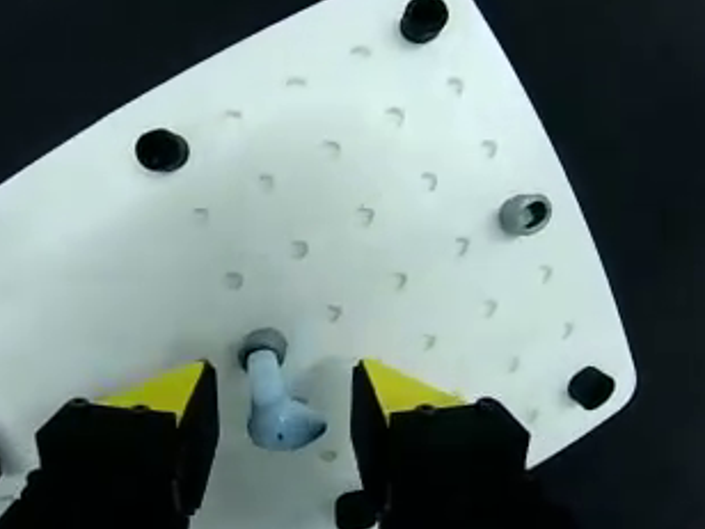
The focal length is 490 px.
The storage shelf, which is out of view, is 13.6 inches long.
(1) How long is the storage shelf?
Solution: 13.6 inches
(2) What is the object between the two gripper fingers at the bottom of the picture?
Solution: It is a small pale blue piece with a narrow stem and a wider, rounded end.
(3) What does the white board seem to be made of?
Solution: It seems to be made of smooth, hard plastic.
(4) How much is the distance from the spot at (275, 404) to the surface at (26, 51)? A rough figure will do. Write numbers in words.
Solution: fourteen centimetres
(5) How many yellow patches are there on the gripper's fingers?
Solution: Two
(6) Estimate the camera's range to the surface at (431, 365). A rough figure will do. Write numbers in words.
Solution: fourteen centimetres
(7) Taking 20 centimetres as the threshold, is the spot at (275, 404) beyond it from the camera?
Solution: no
